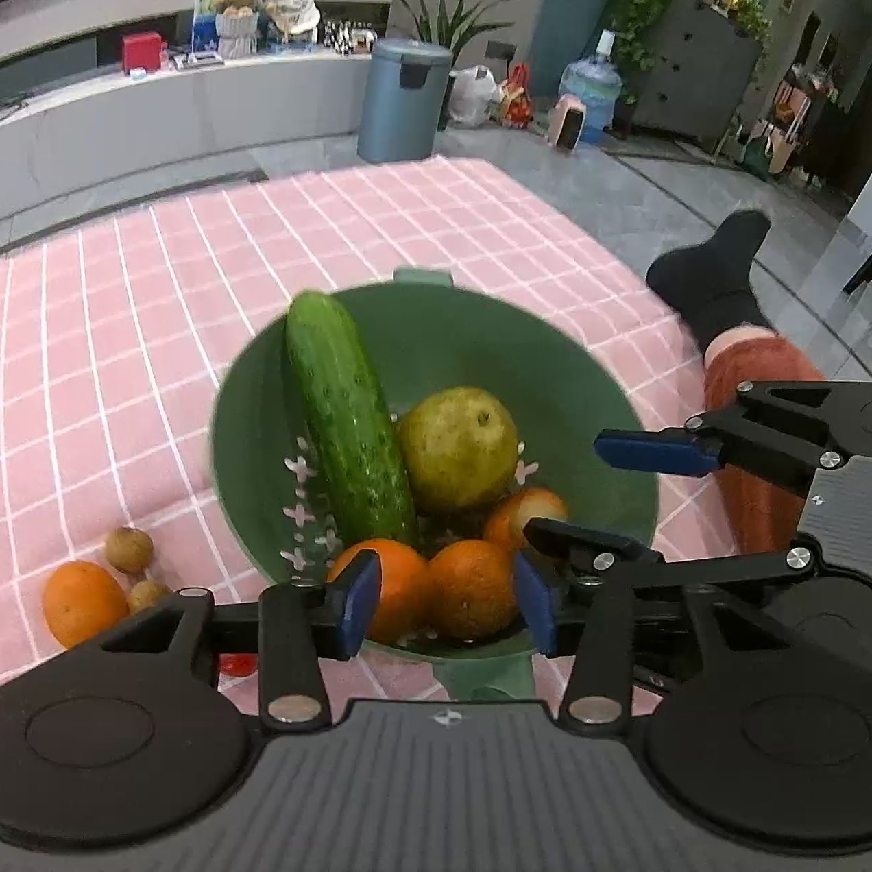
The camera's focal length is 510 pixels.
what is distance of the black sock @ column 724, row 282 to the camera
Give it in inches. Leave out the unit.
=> 16.0
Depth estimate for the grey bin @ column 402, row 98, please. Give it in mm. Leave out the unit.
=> 1243
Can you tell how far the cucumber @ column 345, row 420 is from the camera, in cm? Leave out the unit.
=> 21.7
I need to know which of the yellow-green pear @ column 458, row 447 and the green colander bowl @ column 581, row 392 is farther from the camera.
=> green colander bowl
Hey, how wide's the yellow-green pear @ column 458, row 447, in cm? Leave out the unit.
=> 5.4
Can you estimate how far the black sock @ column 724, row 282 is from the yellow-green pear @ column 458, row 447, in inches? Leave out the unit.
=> 13.6
